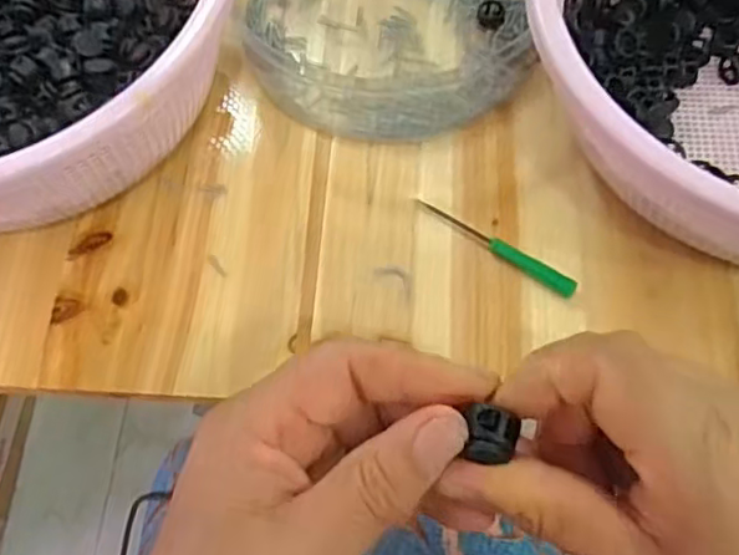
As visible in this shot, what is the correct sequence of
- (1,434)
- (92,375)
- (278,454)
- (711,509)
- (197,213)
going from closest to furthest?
(711,509) < (278,454) < (92,375) < (197,213) < (1,434)

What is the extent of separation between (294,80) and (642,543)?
1.149 feet

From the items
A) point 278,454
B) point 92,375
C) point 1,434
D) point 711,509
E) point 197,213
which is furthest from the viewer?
point 1,434

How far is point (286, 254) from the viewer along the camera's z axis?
1.379ft

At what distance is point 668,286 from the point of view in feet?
1.296

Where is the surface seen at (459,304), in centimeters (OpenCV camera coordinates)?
(4.7, 1.4, 39.8)

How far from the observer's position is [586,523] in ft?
0.687

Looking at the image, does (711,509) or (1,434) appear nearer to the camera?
(711,509)

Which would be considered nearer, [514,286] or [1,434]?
[514,286]

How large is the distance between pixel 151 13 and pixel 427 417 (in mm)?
345

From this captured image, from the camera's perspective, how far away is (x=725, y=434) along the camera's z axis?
0.622 ft

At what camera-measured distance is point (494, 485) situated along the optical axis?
21.6 cm

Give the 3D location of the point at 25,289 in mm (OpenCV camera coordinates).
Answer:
(-190, 6, 421)

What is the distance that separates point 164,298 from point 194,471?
20.4 cm

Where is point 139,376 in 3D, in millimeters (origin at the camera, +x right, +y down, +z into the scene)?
(-118, 51, 393)

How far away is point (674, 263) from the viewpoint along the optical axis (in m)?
0.400

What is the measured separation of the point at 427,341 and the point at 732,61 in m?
0.248

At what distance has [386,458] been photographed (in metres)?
0.214

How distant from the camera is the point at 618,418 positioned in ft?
0.644

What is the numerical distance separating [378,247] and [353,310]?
4.0 cm

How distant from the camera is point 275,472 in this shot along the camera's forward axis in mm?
219

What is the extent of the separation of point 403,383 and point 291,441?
36 millimetres

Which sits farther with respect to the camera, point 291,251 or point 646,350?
point 291,251
